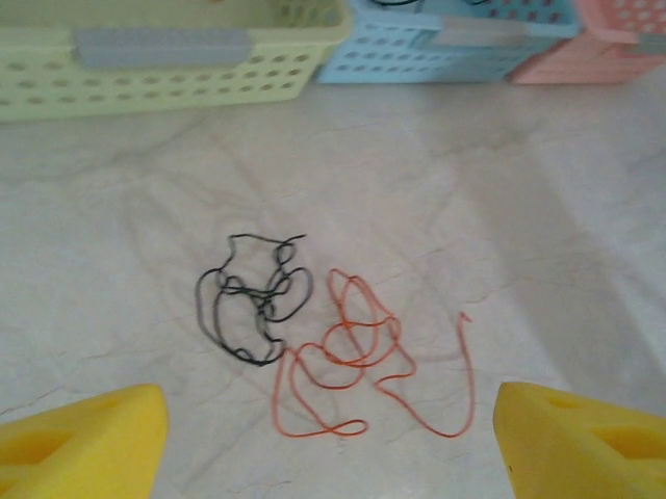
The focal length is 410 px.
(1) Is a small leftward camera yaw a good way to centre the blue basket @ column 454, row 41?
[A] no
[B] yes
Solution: A
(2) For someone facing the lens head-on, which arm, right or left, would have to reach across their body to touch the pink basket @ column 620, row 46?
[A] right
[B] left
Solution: A
